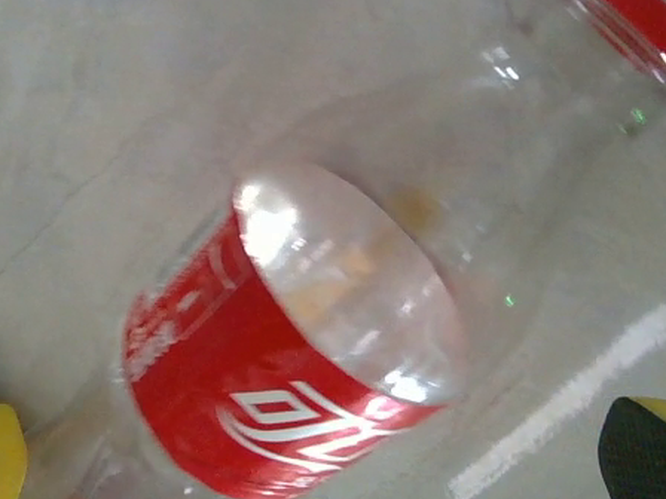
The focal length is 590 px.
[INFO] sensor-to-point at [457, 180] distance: 5.5 inches.
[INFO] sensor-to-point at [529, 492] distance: 6.4 inches.
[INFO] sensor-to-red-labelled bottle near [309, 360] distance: 3.9 inches.
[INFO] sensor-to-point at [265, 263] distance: 4.0 inches.
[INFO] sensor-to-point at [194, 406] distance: 4.4 inches.
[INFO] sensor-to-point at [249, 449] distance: 4.4 inches.
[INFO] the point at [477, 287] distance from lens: 5.8 inches.
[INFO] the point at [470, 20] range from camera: 5.0 inches.
